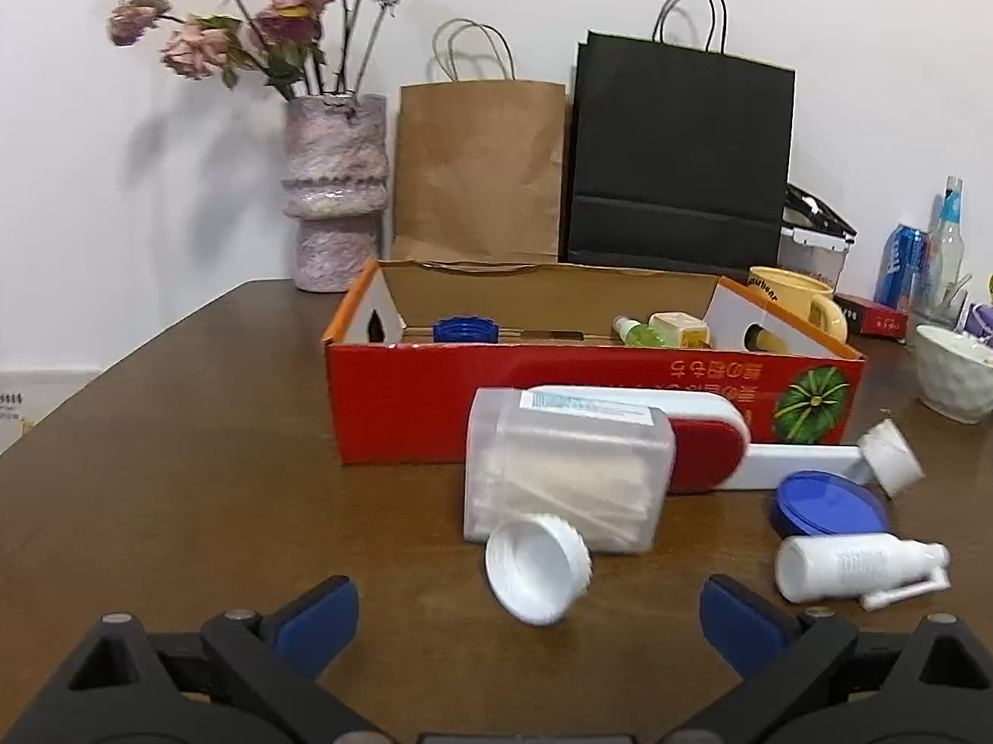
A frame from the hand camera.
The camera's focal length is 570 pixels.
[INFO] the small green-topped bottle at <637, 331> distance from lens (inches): 18.2
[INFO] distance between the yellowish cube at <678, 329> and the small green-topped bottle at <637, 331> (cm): 4.0
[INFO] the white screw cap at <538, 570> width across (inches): 1.7
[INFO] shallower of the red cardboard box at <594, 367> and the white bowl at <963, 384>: red cardboard box
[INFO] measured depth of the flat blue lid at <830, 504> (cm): 27.0
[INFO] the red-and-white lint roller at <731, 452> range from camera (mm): 280
